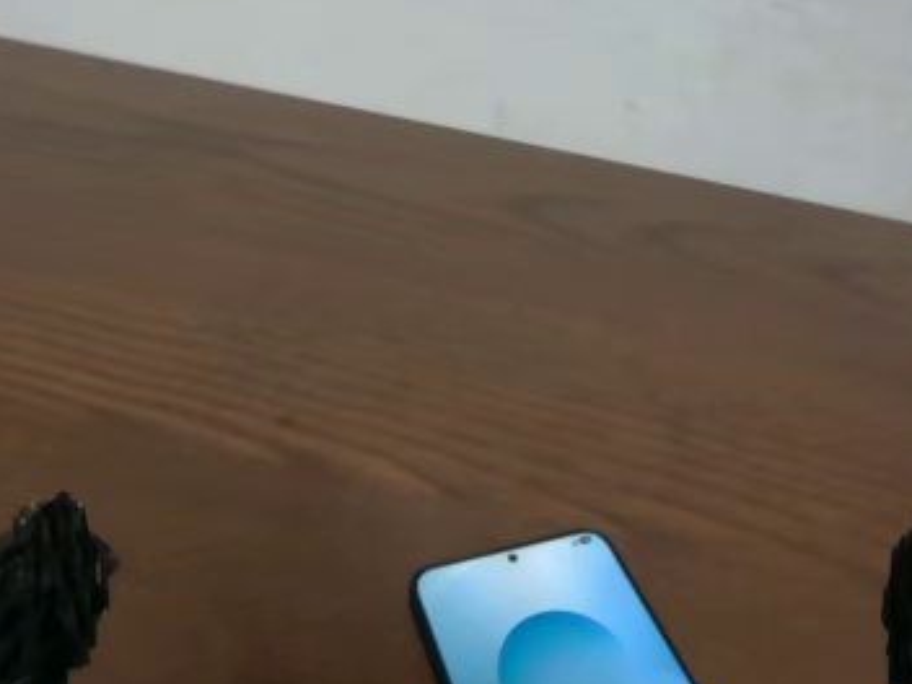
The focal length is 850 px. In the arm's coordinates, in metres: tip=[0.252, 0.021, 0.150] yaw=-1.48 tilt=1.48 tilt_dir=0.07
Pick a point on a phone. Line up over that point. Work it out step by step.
Phone: at (488, 568)
Where the gripper would land: below the image
Offset right in the image ≈ 0.024 m
Offset up in the image ≈ 0.125 m
Image right, in the arm's axes = (cos(yaw), sin(yaw)) = (cos(-1.48), sin(-1.48)) = (0.091, -0.996)
Image up, in the arm's axes = (-sin(yaw), cos(yaw)) = (0.996, 0.091)
Move = offset right × image right + offset up × image up = 0.024 × (0.091, -0.996) + 0.125 × (0.996, 0.091) = (0.127, -0.013) m
Target = tip + move = (0.252, 0.021) + (0.127, -0.013) = (0.379, 0.008) m
Distance to move = √(0.127² + (-0.013)²) = 0.128 m
Lined up to begin with (within 0.02 m)? 0.128 ≥ 0.02, so no
